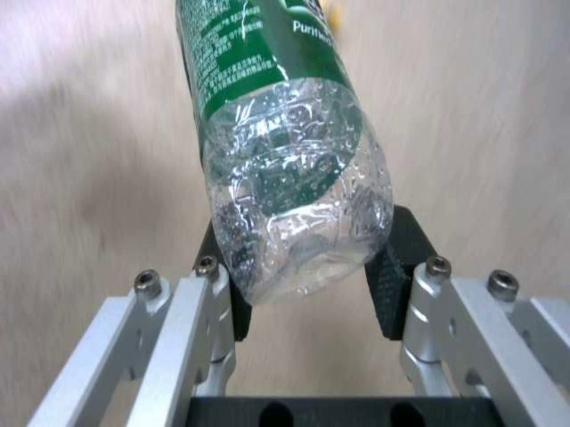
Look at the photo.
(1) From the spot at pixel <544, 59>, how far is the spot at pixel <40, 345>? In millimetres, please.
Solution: 664 mm
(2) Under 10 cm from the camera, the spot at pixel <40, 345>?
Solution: no
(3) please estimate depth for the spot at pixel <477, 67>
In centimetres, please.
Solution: 41 cm
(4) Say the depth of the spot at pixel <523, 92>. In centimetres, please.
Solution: 39 cm
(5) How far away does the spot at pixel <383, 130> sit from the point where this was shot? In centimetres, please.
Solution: 35 cm
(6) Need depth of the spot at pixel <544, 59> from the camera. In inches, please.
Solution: 17 in
